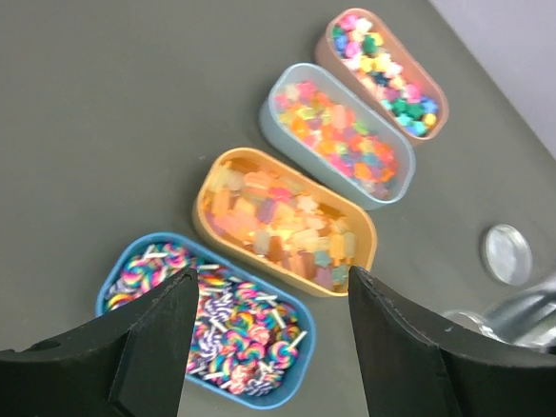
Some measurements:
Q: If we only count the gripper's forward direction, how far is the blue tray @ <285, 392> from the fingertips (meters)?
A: 0.021 m
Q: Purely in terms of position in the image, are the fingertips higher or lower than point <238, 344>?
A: Higher
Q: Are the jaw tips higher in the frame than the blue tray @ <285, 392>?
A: Yes
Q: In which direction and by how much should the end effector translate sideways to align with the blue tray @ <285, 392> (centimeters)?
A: Right by 1.3 cm
